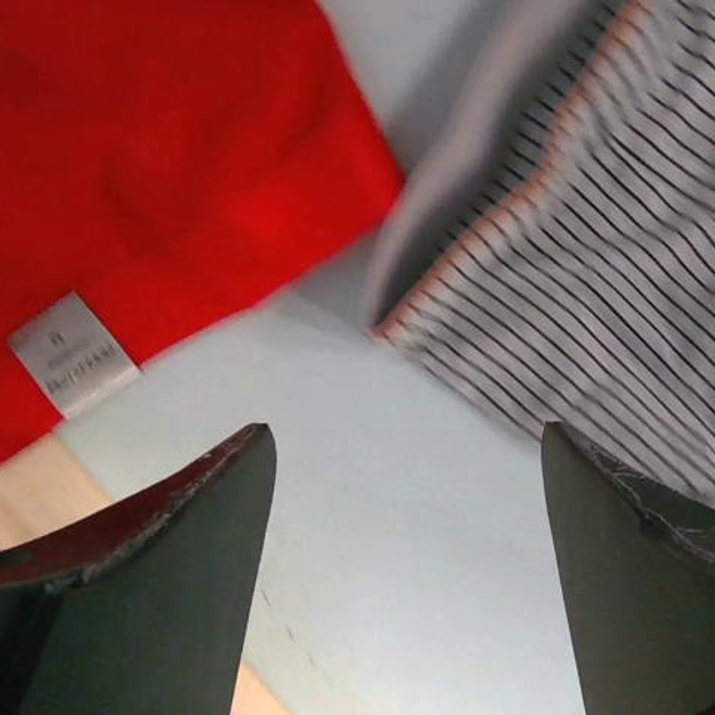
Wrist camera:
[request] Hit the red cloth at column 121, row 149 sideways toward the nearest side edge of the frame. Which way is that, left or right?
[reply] Left.
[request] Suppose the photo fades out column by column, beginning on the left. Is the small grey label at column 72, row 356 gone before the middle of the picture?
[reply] Yes.
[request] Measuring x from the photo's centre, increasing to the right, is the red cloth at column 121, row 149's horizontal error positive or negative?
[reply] Negative.
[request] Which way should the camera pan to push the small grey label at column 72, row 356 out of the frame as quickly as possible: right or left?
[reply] Right.
